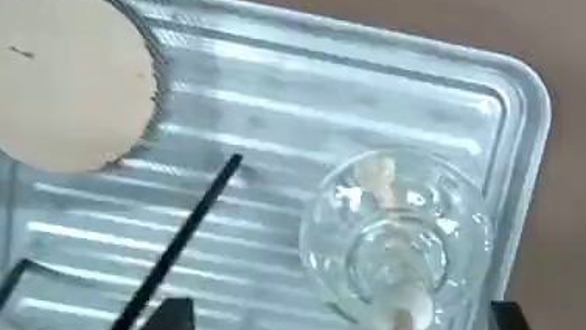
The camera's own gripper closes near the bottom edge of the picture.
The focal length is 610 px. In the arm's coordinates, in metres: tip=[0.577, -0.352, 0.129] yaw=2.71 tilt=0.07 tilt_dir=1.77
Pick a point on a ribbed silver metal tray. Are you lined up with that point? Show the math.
Ribbed silver metal tray: at (296, 91)
Where the gripper would land: (351, 181)
Error right in the picture ≈ -0.024 m
Error up in the picture ≈ 0.043 m
Picture right, in the arm's axes = (cos(yaw), sin(yaw)) = (cos(2.71), sin(2.71)) = (-0.908, 0.418)
Picture up, in the arm's axes = (-sin(yaw), cos(yaw)) = (-0.418, -0.908)
Move = error right × picture right + error up × picture up = -0.024 × (-0.908, 0.418) + 0.043 × (-0.418, -0.908) = (0.004, -0.049) m
Target = tip + move = (0.577, -0.352) + (0.004, -0.049) = (0.581, -0.401) m
Length of the move = √(0.004² + (-0.049)²) = 0.049 m
Lined up (within 0.02 m)? 0.049 ≥ 0.02, so no
